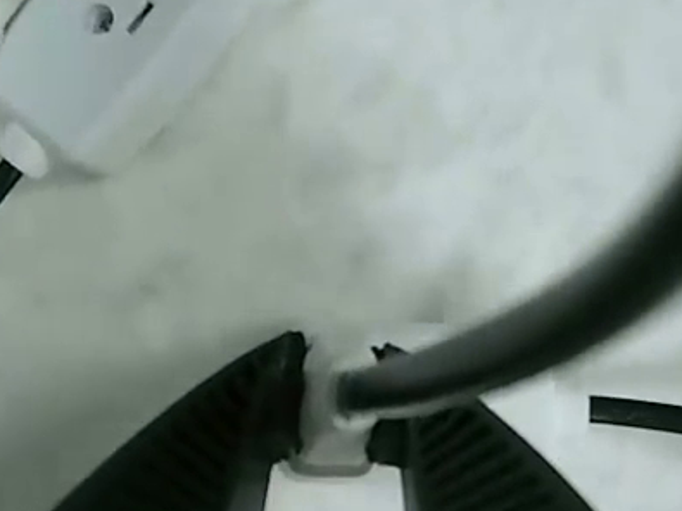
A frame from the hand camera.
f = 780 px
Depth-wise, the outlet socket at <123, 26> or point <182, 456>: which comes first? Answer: Point <182, 456>
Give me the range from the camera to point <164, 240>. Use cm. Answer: 16.1 cm
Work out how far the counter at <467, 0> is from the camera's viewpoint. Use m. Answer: 0.163 m
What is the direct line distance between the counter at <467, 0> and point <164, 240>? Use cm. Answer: 8.0 cm
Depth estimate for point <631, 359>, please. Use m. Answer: 0.154 m
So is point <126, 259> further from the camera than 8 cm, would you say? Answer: Yes
